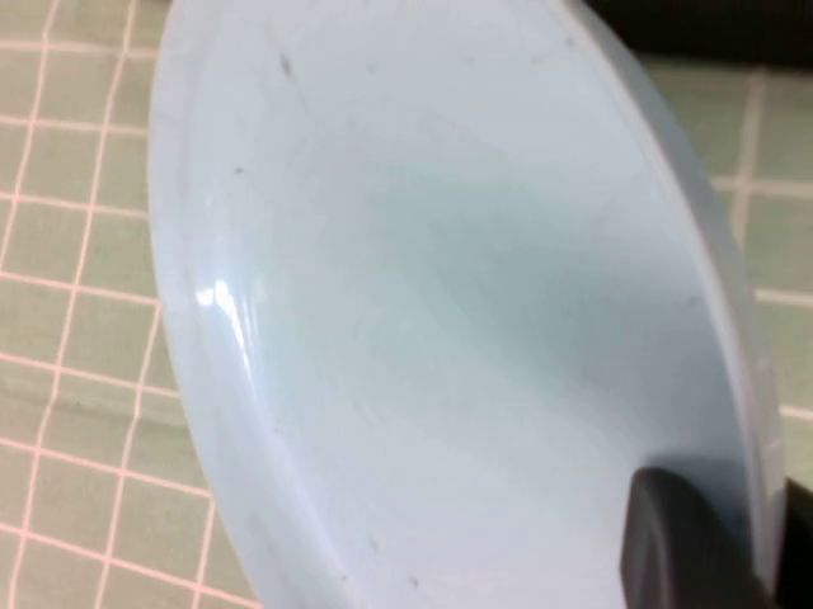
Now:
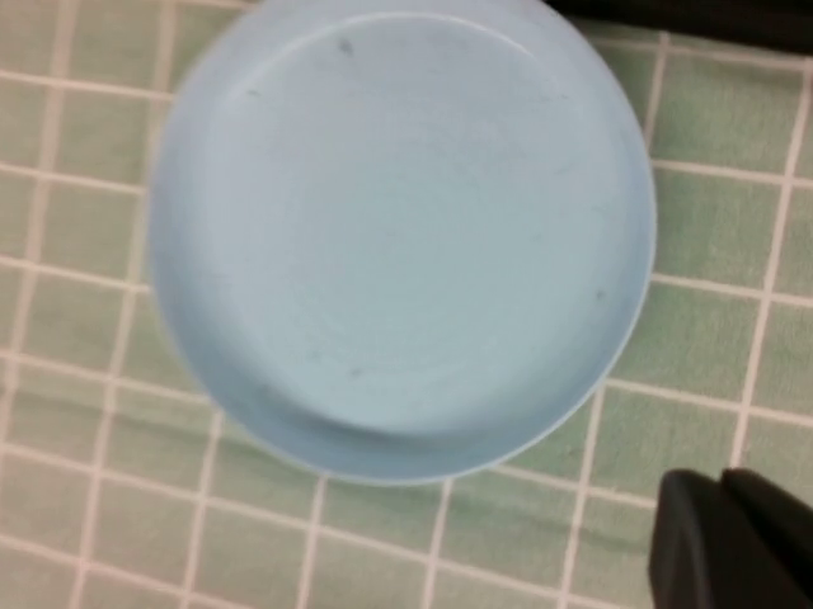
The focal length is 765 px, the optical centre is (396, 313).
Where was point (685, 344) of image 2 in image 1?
[792, 365]
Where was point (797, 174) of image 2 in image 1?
out of view
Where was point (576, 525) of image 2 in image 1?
hidden
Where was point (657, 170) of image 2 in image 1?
[755, 197]
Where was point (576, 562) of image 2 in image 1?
hidden
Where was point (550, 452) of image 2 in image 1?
hidden
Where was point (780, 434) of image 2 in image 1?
out of view
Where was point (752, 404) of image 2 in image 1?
out of view
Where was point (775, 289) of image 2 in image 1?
out of view
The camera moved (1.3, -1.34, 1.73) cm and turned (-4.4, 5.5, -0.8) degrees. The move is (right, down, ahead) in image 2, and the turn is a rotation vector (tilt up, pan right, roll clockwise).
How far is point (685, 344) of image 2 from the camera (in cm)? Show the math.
Same point in image 1: (792, 365)
Lens distortion: small
Corrected for the turn = (792, 365) rotated by (4.4, -5.5, 0.8) degrees = (702, 310)
Shift in y = 310 - 344 = -34 px
Pixels from centre = 310 - 313 = -3 px
Depth = (focal length × move down - pixels from centre × move ahead) / shift = (765 × (-1.34) - (-3) × 1.73) / (-34) = (-1025.1 - (-5.19)) / (-34) = -1019.91 / (-34) = 30.0 cm
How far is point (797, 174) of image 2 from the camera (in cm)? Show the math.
Same point in image 1: out of view, so can't triangulate
Depth ≈ 28.7 cm
